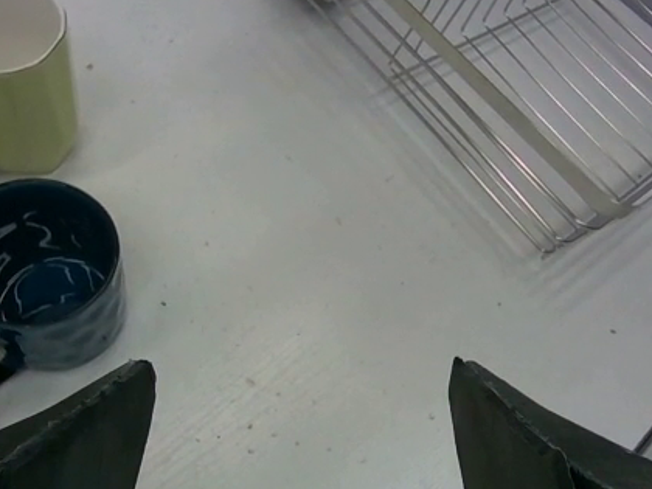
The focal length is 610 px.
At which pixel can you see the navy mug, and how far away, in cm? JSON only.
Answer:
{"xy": [33, 270], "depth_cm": 37.6}

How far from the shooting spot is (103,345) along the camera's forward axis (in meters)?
0.370

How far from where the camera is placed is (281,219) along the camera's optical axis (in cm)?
45.6

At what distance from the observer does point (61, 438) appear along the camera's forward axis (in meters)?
0.103

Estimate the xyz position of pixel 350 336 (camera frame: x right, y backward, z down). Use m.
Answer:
(0.017, -0.422, 0.065)

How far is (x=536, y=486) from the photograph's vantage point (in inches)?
3.61

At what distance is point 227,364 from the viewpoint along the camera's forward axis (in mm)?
394

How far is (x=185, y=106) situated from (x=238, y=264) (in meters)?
0.146

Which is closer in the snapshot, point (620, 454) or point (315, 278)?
point (620, 454)

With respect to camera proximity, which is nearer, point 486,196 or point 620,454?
point 620,454

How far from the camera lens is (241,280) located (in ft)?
1.395

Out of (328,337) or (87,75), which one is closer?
(328,337)

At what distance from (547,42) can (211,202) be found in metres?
0.390

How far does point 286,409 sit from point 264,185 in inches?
6.83

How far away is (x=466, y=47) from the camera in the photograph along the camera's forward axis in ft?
1.943

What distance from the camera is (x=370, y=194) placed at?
485 millimetres

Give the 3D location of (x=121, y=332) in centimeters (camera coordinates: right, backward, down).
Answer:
(-13.3, -38.9, 5.8)

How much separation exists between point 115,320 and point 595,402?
342mm
